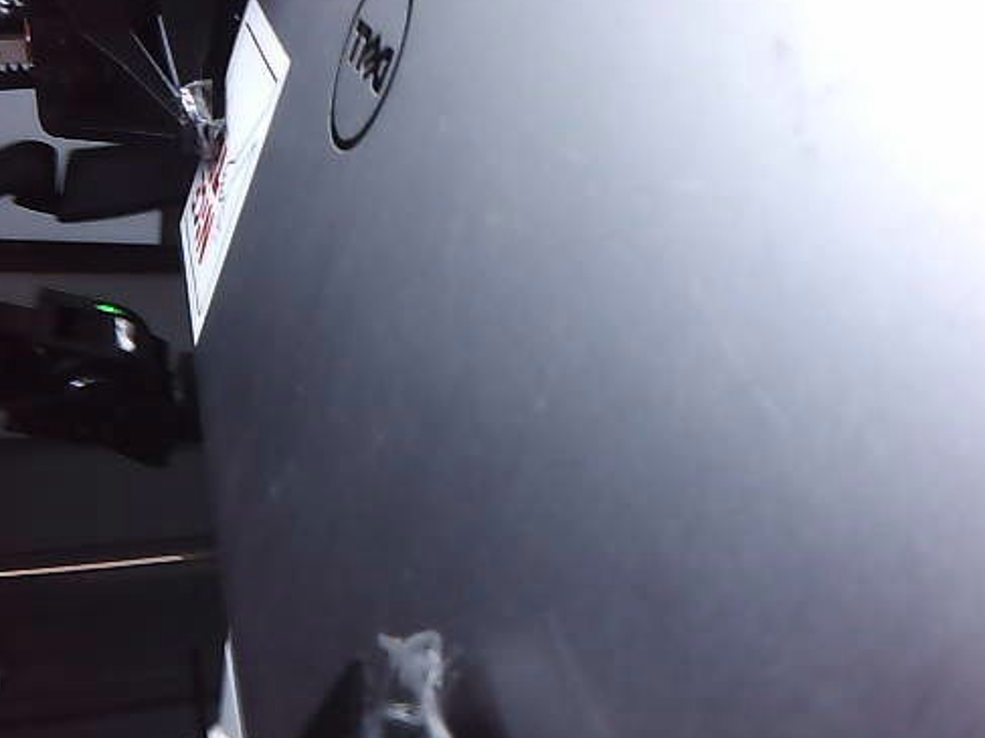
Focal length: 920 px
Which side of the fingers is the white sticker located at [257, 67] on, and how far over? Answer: Approximately 6.0 cm left.
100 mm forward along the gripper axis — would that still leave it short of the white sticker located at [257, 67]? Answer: yes
